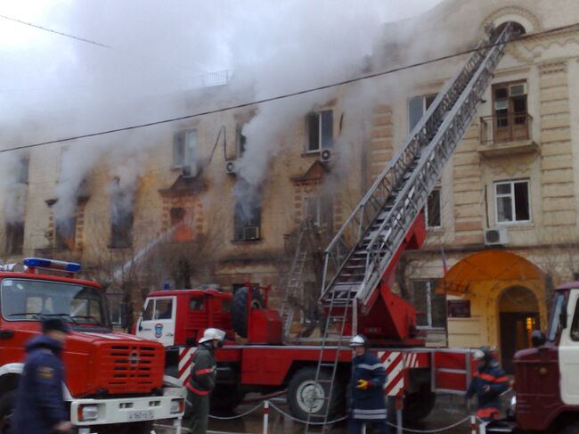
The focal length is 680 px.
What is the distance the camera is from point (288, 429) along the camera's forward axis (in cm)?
1164

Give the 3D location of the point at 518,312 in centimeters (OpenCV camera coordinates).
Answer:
(661, 275, 1973)

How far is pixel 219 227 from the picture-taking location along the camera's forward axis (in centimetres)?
2325

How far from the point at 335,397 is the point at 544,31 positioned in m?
13.5

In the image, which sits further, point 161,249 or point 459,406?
point 161,249

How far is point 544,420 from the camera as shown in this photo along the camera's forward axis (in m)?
7.18

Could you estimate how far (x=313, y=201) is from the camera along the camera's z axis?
22.1m

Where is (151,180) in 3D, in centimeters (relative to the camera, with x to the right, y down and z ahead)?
(-507, -135, 2523)

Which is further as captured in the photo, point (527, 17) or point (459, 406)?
point (527, 17)

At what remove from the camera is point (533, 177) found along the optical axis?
19.5m

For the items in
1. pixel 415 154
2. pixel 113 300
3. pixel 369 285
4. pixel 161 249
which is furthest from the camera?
pixel 161 249

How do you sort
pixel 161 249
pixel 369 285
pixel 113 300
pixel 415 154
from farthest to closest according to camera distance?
1. pixel 161 249
2. pixel 113 300
3. pixel 415 154
4. pixel 369 285

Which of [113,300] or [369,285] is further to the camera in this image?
[113,300]

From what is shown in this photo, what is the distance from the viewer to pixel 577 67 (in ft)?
63.4

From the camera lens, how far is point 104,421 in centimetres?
747

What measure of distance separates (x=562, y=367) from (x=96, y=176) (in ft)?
70.6

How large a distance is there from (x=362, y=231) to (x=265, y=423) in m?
4.17

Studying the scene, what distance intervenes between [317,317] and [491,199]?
788 cm

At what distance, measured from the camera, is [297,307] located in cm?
1541

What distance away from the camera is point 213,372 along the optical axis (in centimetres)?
902

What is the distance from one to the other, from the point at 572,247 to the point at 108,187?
636 inches

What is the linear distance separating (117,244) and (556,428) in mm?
19542

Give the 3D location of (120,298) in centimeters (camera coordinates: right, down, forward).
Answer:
(-485, 233, 1967)
